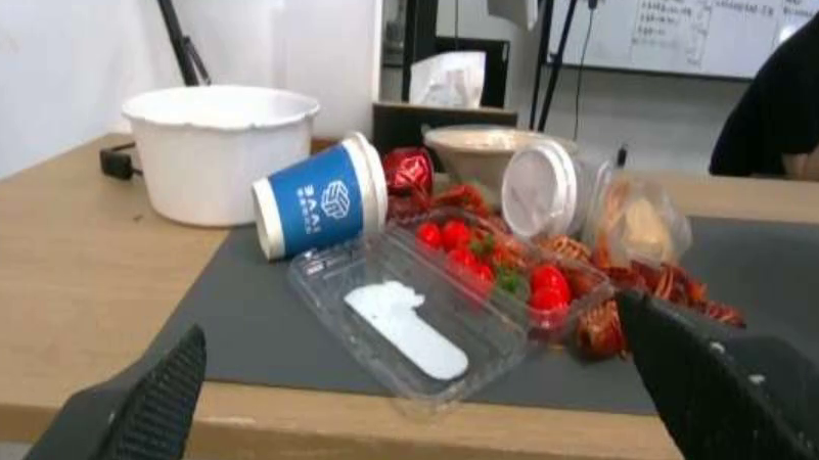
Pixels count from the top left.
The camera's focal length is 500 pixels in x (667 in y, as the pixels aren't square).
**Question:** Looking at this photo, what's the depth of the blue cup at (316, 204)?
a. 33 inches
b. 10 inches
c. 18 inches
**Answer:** c

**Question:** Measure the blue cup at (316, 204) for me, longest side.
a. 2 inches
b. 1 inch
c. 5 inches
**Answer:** c

